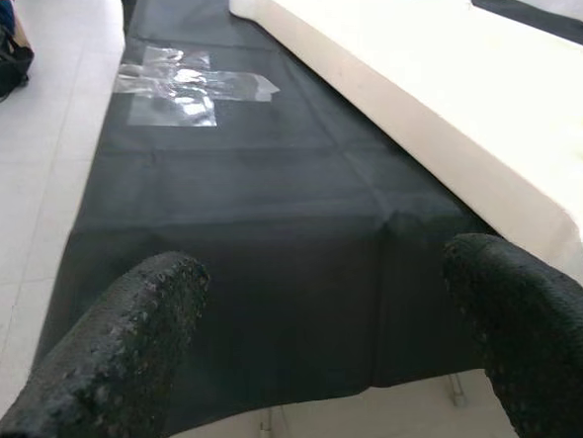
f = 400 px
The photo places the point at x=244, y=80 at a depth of 392 mm.
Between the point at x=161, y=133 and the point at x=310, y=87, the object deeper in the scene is the point at x=310, y=87.
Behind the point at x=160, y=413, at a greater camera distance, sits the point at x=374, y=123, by 288 mm.
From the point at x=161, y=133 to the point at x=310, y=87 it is 171 mm.
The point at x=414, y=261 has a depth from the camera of 256 mm.
